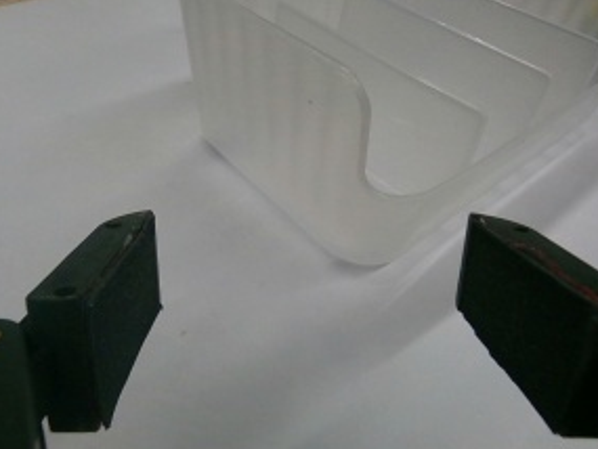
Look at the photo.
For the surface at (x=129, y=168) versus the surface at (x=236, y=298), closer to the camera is the surface at (x=236, y=298).
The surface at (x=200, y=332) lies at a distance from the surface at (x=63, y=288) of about 11 cm.
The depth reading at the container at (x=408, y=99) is 20 cm.
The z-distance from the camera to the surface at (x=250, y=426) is 15 cm.
